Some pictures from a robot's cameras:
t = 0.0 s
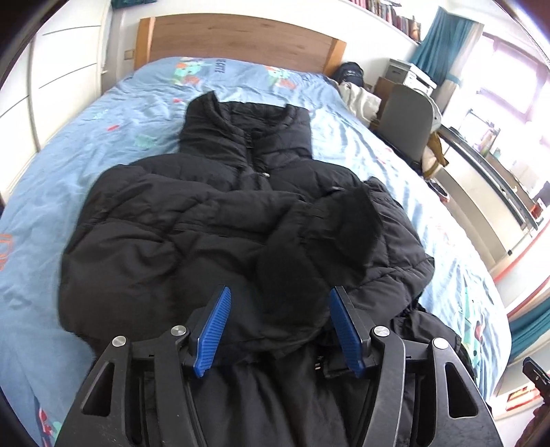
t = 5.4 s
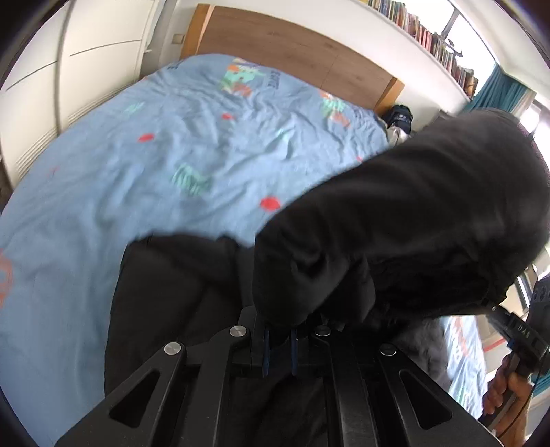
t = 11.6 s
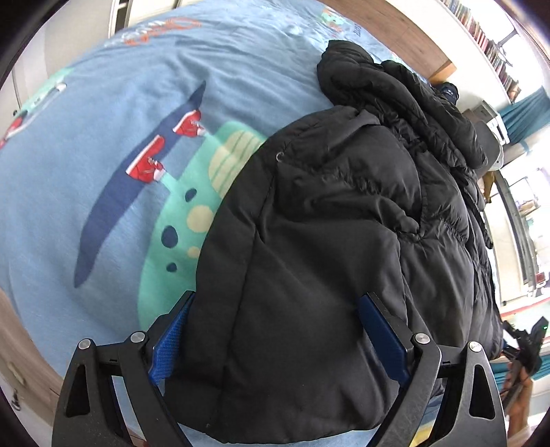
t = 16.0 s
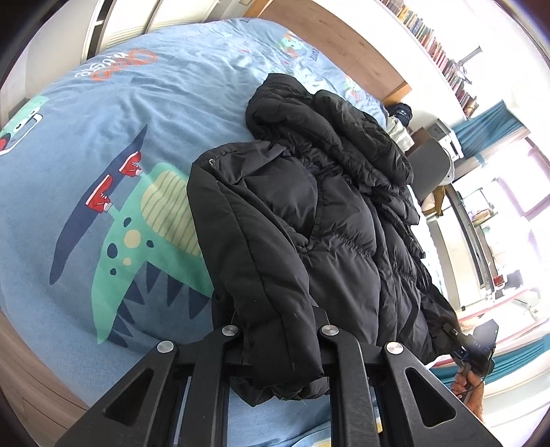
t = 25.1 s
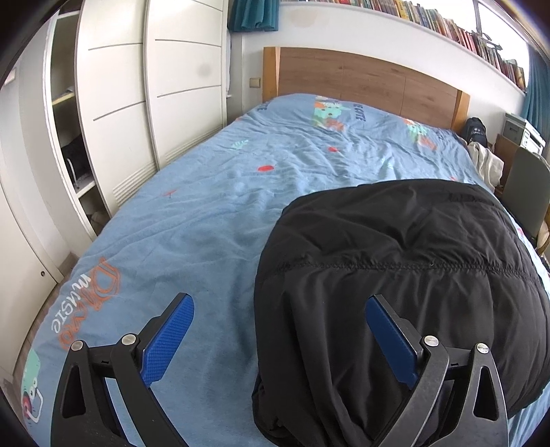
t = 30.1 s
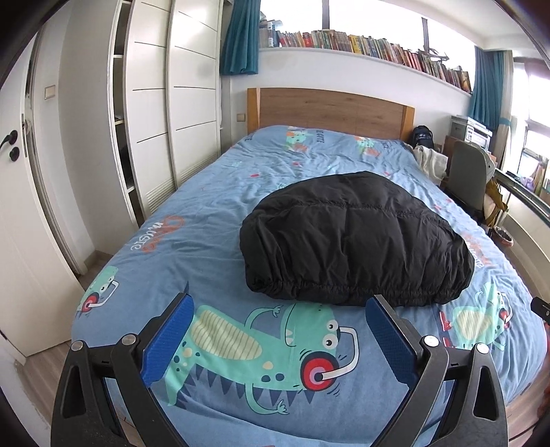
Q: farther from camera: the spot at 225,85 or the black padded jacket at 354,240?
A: the spot at 225,85
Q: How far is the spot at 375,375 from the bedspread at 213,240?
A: 19.1 inches
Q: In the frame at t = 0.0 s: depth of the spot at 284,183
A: 13.0 inches
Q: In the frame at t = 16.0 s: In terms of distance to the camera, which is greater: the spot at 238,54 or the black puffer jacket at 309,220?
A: the spot at 238,54
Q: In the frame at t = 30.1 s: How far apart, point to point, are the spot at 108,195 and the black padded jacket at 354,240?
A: 43.1 inches
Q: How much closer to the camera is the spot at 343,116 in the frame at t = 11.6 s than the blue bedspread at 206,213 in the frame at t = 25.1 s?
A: 8.0 inches
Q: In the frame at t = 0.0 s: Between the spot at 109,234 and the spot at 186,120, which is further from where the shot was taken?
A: the spot at 186,120
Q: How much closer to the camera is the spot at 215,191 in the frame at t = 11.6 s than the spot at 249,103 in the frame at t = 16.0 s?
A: 8.2 inches
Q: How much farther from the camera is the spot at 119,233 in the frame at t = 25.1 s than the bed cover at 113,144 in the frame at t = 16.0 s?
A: 6.0 inches
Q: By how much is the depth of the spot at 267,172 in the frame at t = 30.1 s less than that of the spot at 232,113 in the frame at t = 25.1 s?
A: 19.4 inches
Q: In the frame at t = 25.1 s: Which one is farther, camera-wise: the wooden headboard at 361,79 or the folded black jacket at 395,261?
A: the wooden headboard
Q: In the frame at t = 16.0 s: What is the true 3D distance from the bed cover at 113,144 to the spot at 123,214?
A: 4.4 inches
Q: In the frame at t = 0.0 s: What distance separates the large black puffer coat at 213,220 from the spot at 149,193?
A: 3.1 inches
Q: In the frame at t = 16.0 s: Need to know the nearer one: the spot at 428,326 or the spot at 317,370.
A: the spot at 317,370
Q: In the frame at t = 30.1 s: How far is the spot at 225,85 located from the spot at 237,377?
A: 87.2 inches
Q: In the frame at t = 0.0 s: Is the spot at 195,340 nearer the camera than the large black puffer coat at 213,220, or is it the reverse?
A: the spot at 195,340
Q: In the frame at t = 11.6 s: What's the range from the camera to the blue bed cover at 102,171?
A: 4.4 inches
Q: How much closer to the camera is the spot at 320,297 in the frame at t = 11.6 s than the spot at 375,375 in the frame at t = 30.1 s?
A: 6.2 inches
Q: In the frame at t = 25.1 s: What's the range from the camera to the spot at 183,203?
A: 16.5 inches
